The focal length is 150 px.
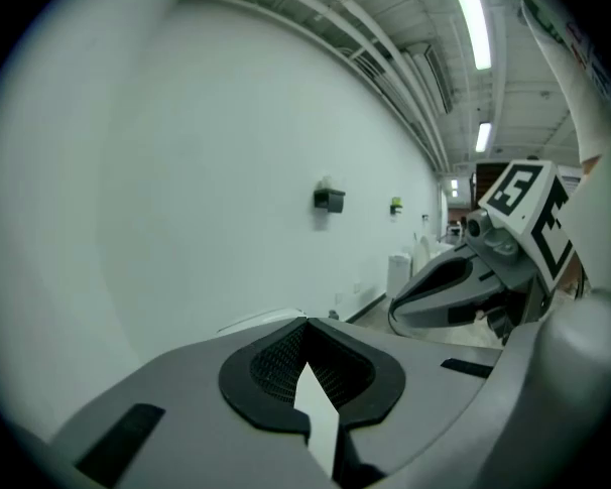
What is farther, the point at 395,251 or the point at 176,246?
the point at 395,251

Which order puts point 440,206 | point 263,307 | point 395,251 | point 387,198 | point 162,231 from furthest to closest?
point 440,206, point 395,251, point 387,198, point 263,307, point 162,231

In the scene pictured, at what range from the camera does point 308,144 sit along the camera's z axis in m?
0.799

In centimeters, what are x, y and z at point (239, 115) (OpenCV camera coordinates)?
(-30.4, -59.9, 54.7)

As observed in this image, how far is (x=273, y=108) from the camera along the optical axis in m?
0.638

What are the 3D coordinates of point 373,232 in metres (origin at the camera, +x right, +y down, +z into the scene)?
(0.626, -0.111, 1.335)

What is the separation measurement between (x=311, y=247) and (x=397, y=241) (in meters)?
1.426

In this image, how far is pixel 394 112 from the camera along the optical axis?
62.48 inches

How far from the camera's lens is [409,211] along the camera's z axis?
6.574 feet

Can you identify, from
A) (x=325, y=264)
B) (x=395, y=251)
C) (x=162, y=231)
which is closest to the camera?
(x=162, y=231)

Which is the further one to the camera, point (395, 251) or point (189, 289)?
point (395, 251)

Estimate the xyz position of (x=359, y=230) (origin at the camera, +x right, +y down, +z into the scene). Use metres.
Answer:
(0.432, -0.113, 1.183)

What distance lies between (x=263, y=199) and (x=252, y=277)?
37.7 cm

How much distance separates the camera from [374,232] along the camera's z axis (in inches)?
53.10

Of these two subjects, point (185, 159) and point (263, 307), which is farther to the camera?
point (263, 307)

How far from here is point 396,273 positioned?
1.015m

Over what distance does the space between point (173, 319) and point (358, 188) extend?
138.7 cm

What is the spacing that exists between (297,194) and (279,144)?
0.909ft

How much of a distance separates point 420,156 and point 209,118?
3680 millimetres

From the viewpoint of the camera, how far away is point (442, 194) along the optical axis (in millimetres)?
4235

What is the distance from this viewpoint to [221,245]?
1.947 feet

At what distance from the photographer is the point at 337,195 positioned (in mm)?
842

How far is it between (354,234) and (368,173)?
568mm
